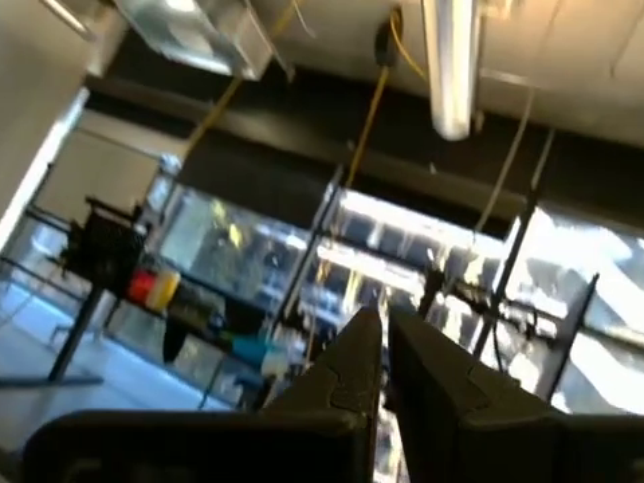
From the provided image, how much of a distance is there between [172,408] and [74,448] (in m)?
3.516

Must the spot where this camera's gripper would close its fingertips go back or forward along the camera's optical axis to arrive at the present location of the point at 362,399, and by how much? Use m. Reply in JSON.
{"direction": "back", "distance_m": 0.047}

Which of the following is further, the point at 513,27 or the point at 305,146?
the point at 305,146

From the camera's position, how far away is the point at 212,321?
2294 millimetres

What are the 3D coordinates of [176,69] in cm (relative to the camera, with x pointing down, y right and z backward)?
(-147.2, -123.8, -376.2)

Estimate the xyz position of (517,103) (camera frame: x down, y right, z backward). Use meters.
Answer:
(-0.893, 1.270, -2.763)

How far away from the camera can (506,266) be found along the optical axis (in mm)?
3086

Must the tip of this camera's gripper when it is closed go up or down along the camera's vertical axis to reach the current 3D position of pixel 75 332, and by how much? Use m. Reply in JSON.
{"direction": "down", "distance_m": 0.577}

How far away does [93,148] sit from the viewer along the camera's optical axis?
400.4 cm

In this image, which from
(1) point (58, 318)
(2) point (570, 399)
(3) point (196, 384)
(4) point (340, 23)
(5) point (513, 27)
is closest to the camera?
(5) point (513, 27)

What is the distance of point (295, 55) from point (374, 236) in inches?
59.36

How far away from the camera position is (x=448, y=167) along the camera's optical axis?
304.0cm

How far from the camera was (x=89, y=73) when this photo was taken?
159.20 inches

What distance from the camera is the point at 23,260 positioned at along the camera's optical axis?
4104mm

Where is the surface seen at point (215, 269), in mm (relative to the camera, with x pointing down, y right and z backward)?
(240, -921, -3816)

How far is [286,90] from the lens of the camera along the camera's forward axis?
11.426ft

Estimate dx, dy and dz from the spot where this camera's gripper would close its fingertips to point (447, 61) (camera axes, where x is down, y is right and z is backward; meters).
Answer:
(-0.972, 0.648, -2.154)

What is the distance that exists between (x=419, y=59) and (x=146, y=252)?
2.051 m

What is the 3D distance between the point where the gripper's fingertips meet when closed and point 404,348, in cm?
2.5

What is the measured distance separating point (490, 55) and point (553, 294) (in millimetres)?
1697

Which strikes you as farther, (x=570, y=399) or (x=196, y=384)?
(x=196, y=384)

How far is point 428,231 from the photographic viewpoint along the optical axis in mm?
3388

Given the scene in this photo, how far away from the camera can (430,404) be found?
6.9cm

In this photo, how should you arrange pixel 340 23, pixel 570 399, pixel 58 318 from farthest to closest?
1. pixel 58 318
2. pixel 570 399
3. pixel 340 23

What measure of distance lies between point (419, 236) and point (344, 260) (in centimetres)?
63.4

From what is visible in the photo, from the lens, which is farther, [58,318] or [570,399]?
[58,318]

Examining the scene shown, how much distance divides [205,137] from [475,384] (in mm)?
4055
